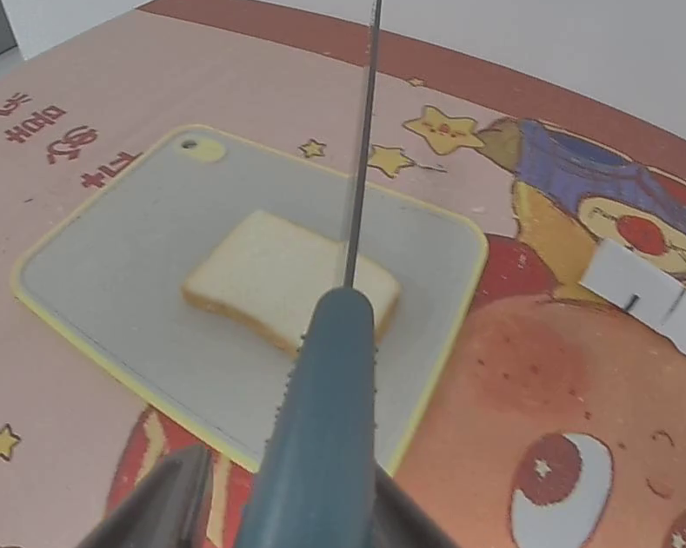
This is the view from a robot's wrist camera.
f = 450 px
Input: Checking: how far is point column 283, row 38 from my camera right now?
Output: 0.468 m
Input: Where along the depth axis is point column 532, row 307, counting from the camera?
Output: 0.263 m
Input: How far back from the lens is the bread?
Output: 0.246 m
